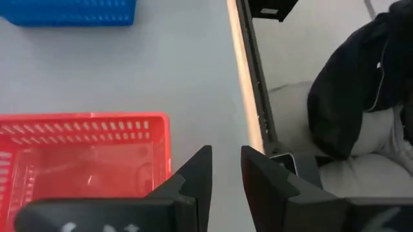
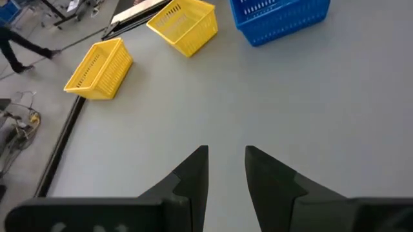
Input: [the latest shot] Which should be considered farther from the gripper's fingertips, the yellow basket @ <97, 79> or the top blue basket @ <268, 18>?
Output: the yellow basket
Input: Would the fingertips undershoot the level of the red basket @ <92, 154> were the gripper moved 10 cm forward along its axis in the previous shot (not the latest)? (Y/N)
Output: N
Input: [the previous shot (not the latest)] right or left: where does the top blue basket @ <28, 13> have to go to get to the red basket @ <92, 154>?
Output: right
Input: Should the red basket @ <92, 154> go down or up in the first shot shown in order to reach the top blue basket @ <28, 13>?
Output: up
